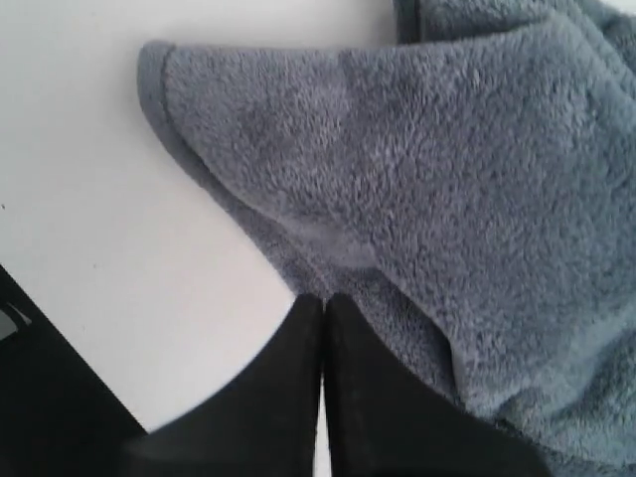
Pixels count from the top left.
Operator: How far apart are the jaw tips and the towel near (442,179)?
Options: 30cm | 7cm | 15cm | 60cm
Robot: 7cm
